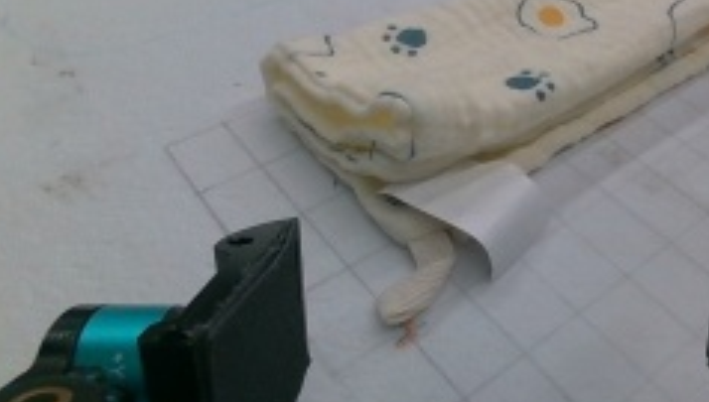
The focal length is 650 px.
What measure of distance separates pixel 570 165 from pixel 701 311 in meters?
0.06

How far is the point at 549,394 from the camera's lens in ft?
0.47

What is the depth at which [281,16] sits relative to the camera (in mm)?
260

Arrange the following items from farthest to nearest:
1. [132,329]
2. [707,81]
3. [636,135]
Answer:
[707,81]
[636,135]
[132,329]

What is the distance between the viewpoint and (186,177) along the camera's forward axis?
197 mm

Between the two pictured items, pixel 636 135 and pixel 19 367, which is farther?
pixel 636 135

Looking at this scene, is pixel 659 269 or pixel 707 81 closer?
pixel 659 269

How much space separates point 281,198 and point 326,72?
38 mm

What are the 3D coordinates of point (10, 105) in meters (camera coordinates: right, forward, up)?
(-0.108, 0.222, 0.030)

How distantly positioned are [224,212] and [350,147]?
0.04 meters

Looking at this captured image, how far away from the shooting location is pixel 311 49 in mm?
200

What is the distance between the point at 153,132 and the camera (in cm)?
21.2

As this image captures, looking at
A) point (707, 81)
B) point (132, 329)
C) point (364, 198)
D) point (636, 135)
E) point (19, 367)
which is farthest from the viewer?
point (707, 81)

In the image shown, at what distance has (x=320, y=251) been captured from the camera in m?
0.18

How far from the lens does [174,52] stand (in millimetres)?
243

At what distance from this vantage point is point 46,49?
0.24 m

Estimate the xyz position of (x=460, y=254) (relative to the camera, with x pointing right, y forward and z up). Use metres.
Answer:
(0.029, 0.175, -0.015)

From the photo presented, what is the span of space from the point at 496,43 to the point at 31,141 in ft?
0.48

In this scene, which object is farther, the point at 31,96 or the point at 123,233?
the point at 31,96

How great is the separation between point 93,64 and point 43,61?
0.68 inches

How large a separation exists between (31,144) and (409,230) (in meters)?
0.12

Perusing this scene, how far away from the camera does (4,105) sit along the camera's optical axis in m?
0.22

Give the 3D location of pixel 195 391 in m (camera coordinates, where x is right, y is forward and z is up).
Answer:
(-0.016, 0.070, -0.020)
